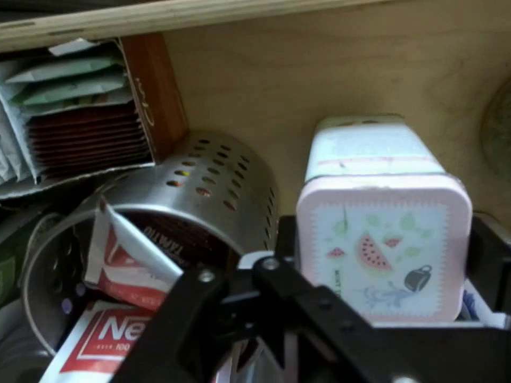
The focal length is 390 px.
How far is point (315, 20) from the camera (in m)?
0.26
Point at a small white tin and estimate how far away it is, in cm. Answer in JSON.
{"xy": [385, 206], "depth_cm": 14.2}
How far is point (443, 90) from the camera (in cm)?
28.4
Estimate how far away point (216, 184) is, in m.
0.21
